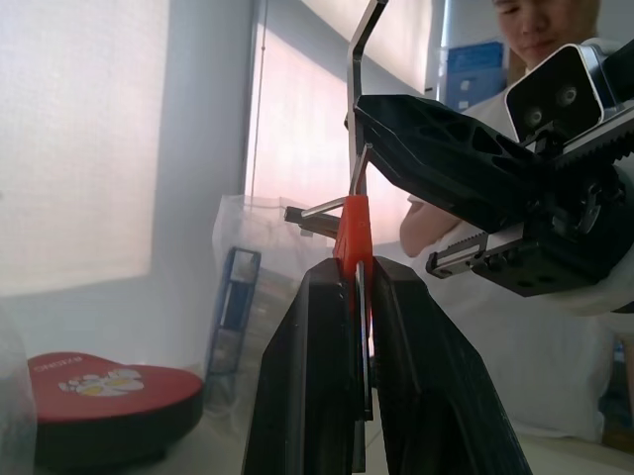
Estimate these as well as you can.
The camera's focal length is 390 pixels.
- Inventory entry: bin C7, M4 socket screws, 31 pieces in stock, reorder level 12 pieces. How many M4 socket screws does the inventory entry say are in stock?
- The entry says 31 pieces are in stock.
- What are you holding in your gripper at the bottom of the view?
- A red tool holder with metal keys
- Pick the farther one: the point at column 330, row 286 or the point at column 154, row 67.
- The point at column 154, row 67.
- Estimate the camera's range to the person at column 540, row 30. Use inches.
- 26.4 inches.
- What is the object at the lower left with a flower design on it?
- A red and black box
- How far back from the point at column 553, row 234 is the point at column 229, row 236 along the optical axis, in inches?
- 19.2 inches.
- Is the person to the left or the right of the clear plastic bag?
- Right
